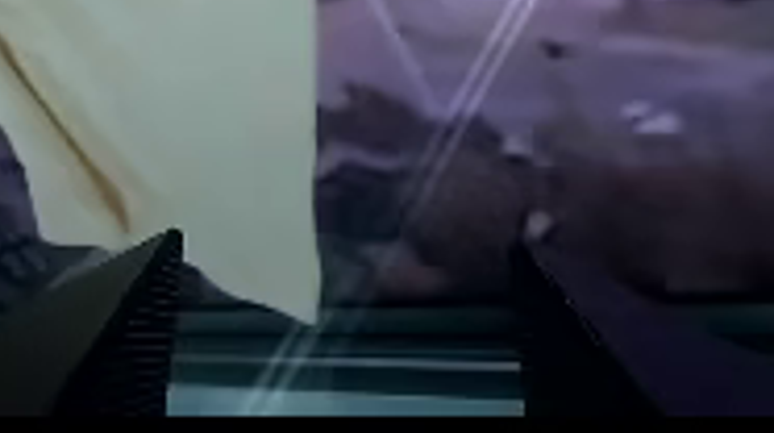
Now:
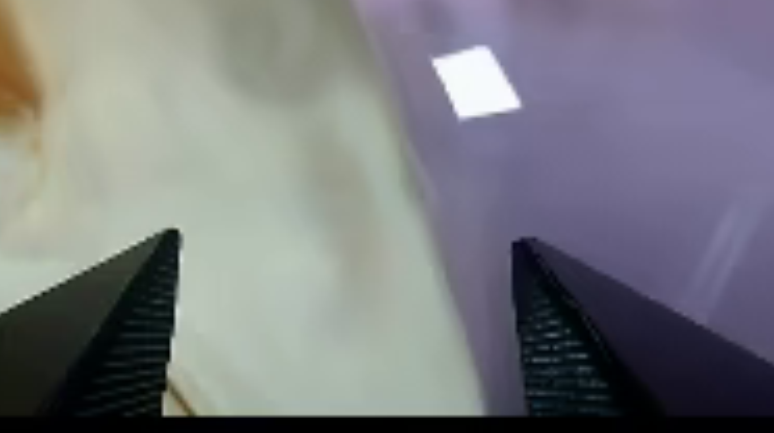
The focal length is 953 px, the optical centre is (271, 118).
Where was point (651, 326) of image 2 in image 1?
on the gripper
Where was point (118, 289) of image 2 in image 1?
on the gripper
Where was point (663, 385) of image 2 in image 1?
on the gripper
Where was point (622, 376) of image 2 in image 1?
on the gripper
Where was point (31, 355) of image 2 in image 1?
on the gripper
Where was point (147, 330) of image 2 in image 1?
on the gripper
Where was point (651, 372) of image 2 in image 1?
on the gripper
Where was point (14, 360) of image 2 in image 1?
on the gripper
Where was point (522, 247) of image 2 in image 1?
on the gripper
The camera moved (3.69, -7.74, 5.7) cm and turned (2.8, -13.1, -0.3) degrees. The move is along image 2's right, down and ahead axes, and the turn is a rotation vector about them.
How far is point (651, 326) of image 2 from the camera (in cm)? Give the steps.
Same point in image 1: it moves with the camera, so can't triangulate
Depth by eye ≈ 12.3 cm
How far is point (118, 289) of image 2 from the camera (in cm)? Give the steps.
Same point in image 1: it moves with the camera, so can't triangulate
Depth by eye ≈ 13.6 cm
